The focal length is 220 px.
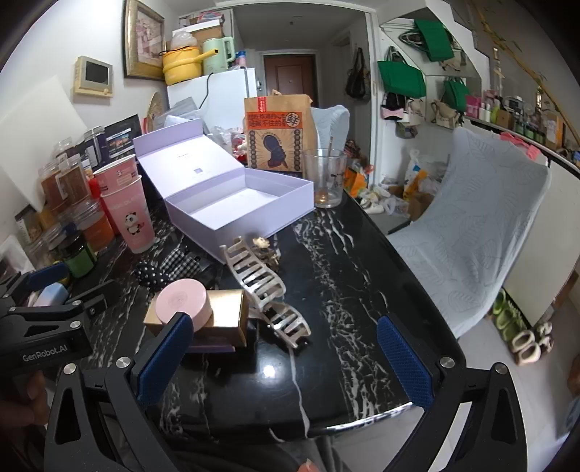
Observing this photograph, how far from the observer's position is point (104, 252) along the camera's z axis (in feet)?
1.225

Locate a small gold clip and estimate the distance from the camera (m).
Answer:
[266,250], 0.304 m

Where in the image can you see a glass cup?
(325,177)

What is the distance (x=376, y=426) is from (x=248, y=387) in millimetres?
123

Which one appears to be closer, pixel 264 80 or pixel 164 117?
pixel 164 117

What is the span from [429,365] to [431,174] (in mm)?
2229

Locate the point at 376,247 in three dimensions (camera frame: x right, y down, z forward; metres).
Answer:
(0.142, -0.001, 0.329)

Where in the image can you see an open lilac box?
[239, 210]

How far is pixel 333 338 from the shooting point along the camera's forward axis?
0.213m

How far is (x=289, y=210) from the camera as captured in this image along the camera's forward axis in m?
0.386

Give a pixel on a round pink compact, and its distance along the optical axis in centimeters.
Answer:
(182, 302), 16.6 centimeters

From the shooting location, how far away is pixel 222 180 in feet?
1.656

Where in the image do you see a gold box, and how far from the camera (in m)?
(227,317), 0.181 m

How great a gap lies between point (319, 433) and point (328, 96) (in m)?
3.844

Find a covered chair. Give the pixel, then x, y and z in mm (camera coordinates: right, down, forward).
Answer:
(474, 224), at (618, -75, 534)

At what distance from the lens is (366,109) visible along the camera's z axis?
72.79 inches

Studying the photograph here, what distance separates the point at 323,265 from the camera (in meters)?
0.304

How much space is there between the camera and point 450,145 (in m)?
1.538

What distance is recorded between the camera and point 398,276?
0.275 meters

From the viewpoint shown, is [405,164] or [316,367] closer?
[316,367]

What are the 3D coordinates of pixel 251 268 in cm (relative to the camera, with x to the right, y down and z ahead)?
(-3.5, 2.0, 22.4)

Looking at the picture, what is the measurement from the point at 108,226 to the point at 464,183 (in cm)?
105.2

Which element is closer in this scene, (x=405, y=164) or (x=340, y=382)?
(x=340, y=382)
